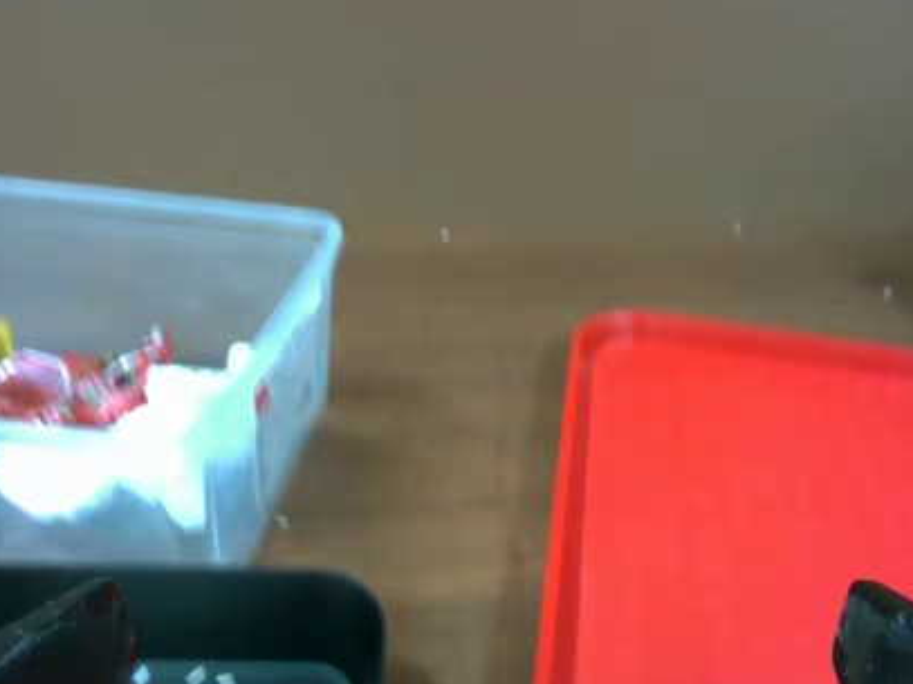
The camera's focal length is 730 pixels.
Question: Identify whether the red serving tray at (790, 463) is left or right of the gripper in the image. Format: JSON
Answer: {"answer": "right"}

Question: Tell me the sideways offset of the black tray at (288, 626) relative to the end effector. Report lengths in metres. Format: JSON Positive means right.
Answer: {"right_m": -0.068}

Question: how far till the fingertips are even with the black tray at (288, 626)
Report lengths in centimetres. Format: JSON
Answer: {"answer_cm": 11.0}

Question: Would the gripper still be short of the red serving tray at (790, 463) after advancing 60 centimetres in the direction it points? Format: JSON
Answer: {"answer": false}

